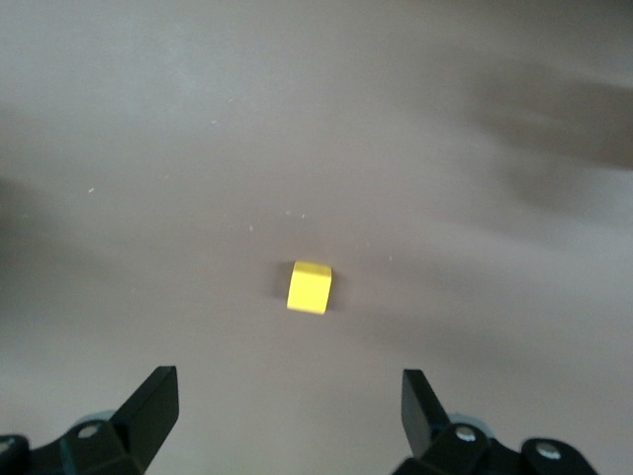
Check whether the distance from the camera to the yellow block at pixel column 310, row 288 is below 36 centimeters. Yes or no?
No.
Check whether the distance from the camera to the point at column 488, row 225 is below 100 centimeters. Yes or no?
Yes.
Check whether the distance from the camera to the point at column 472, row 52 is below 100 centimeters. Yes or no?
Yes.
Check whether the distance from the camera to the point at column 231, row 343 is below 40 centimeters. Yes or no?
No.
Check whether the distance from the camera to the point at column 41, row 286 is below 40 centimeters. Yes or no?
No.
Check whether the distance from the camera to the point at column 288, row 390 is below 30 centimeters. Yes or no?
No.
